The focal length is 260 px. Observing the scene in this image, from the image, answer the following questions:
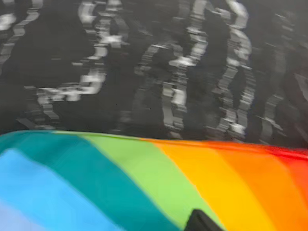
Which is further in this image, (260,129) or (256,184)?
(260,129)

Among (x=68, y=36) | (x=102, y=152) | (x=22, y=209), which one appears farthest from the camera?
(x=68, y=36)

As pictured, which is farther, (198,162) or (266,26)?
(266,26)

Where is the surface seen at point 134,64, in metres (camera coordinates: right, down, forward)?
(-0.020, -0.049, 0.275)

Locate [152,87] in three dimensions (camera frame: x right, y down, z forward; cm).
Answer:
(-0.4, -2.7, 27.8)

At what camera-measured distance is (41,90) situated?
23.0 cm

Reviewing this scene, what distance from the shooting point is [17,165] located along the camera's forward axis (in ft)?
0.62

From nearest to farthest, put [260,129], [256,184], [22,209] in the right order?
[22,209], [256,184], [260,129]

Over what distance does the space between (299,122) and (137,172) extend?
0.20m

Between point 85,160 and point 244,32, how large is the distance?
0.779 feet

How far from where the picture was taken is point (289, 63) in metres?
0.35

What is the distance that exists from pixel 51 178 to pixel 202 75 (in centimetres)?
18.7

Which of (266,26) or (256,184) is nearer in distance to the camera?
(256,184)

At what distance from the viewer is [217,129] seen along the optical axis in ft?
0.97

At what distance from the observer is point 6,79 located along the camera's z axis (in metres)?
0.22

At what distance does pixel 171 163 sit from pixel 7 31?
192 mm

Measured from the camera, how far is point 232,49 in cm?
32.8

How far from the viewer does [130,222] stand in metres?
0.23

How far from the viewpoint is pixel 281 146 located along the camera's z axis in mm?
324

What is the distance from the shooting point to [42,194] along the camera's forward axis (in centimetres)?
19.5

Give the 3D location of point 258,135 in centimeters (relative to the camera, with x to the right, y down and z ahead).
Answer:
(10.0, 1.6, 31.5)

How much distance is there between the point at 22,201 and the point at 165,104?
15.8cm

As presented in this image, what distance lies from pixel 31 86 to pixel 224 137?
0.645ft
